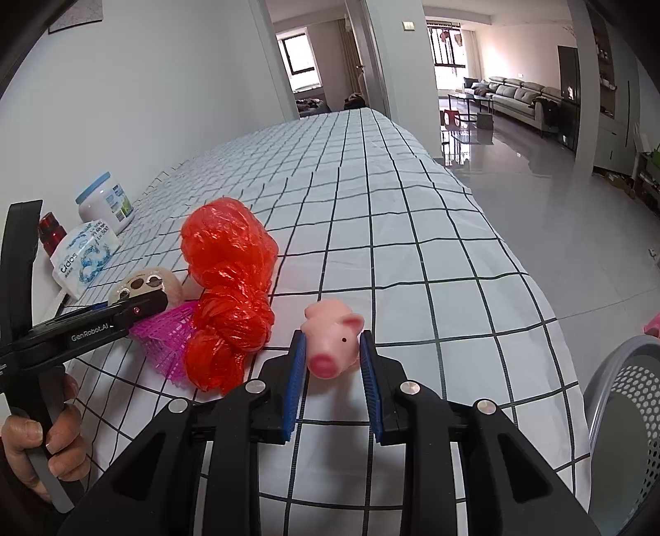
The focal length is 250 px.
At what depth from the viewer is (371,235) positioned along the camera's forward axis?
220mm

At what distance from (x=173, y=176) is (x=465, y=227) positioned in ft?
2.925

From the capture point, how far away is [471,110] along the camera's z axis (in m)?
3.254

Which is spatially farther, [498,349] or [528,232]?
[528,232]

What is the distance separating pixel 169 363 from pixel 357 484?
0.147m

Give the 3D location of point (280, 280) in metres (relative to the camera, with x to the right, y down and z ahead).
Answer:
(-0.041, 0.000, 0.204)

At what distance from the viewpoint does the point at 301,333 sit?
0.381 ft

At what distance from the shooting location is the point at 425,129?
5.715ft

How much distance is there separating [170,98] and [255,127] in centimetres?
106.0

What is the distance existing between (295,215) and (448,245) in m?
0.164

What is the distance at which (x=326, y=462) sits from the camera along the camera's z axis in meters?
0.104

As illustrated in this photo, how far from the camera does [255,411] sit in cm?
6.9

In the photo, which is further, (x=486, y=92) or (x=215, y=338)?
(x=486, y=92)

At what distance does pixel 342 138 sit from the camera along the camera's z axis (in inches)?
18.87

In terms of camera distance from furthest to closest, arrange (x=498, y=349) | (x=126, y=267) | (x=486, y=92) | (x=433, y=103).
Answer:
(x=486, y=92), (x=433, y=103), (x=126, y=267), (x=498, y=349)

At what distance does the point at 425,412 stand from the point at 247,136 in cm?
103.2

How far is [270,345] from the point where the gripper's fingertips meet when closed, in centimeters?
5.3

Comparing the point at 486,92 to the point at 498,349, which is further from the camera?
the point at 486,92

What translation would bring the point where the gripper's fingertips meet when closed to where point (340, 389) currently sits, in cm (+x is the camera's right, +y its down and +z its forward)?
(0.4, 2.3, 0.2)

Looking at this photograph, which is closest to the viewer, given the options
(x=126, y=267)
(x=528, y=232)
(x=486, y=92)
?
(x=126, y=267)

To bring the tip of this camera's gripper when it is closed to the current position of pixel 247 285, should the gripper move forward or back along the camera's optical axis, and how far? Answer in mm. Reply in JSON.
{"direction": "forward", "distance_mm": 23}

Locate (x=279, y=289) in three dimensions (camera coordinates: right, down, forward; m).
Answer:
(-0.041, 0.006, 0.197)

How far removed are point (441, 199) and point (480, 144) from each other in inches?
117.37

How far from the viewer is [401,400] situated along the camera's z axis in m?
0.072

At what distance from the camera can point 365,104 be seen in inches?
116.74

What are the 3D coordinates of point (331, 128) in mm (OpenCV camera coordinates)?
(0, -399, 575)

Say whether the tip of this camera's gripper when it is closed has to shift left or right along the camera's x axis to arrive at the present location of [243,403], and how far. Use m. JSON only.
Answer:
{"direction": "left", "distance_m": 0.028}
